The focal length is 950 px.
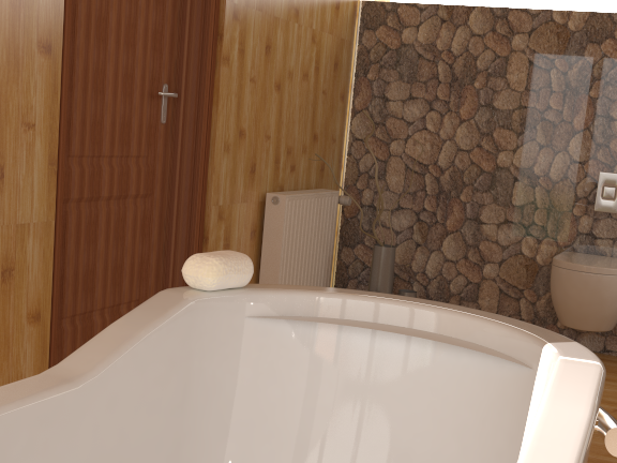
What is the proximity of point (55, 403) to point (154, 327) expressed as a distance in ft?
0.96

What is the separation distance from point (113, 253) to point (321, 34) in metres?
1.80

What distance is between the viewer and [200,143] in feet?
12.9

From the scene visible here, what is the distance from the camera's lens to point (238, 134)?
416cm

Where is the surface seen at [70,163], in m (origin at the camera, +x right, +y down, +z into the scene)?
(-0.83, -0.24, 3.37)

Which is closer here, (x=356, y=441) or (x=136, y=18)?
(x=356, y=441)

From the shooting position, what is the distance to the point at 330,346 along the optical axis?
79.4 inches

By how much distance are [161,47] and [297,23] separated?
967 millimetres

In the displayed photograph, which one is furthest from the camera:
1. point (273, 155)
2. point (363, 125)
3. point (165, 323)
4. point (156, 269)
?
point (363, 125)

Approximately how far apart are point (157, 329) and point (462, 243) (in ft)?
11.6

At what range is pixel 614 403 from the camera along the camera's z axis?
394 centimetres

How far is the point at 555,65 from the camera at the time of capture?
4.87 meters

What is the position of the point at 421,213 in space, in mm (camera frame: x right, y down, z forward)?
(618, -95, 5196)

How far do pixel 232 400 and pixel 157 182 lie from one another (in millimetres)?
2069

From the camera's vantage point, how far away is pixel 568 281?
4.43m

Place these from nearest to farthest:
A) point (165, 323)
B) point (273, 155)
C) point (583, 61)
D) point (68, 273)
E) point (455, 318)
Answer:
point (165, 323), point (455, 318), point (68, 273), point (273, 155), point (583, 61)

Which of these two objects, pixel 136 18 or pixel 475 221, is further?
pixel 475 221

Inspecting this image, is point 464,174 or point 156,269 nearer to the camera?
point 156,269

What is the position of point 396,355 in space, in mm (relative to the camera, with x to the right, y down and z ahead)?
(187, 262, 1994)

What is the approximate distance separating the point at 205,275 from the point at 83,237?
67.8 inches

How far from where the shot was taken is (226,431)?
1.94 m

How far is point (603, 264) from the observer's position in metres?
4.49

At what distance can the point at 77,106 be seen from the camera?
336 centimetres
